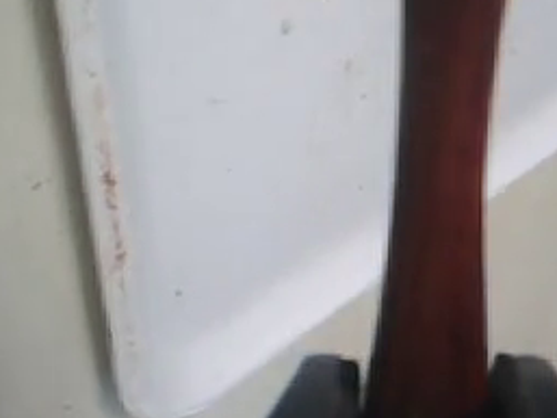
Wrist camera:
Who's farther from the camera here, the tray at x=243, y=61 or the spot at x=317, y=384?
The tray at x=243, y=61
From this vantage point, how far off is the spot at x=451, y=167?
9.6 cm
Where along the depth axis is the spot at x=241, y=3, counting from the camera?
23.6 cm
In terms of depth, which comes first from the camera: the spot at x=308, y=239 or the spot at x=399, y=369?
The spot at x=399, y=369
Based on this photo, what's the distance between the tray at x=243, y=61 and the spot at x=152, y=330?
7.9 cm
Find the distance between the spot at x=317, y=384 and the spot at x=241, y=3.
14.3 cm
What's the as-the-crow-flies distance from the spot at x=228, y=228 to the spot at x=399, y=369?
17.9 cm
